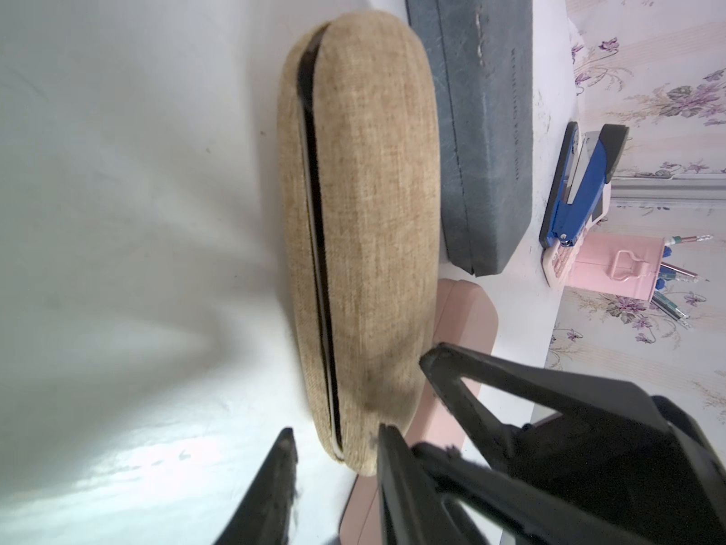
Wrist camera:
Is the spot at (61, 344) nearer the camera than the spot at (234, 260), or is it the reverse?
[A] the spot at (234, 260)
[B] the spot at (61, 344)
B
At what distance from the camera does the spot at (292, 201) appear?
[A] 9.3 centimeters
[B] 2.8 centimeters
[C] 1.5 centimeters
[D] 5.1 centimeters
A
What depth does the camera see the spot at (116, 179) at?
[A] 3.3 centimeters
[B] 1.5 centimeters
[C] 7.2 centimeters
C
